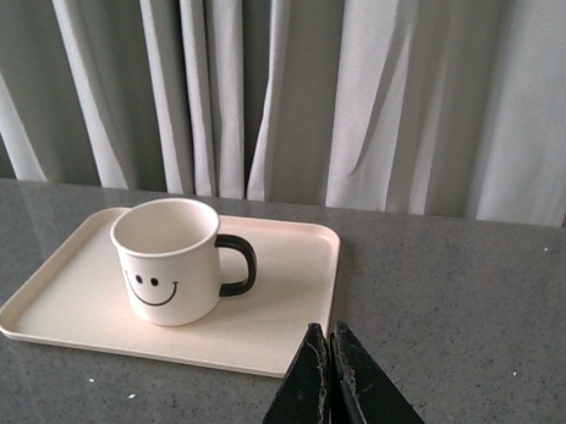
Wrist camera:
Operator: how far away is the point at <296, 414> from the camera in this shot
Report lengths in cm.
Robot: 7.0 centimeters.
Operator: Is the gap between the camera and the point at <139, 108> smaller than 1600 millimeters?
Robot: Yes.
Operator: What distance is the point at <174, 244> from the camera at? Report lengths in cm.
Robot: 47.8 centimeters.
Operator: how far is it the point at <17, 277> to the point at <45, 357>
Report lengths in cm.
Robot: 13.7 centimeters.
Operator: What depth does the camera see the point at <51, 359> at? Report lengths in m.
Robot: 0.416 meters.
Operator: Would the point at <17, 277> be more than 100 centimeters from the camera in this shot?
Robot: No.
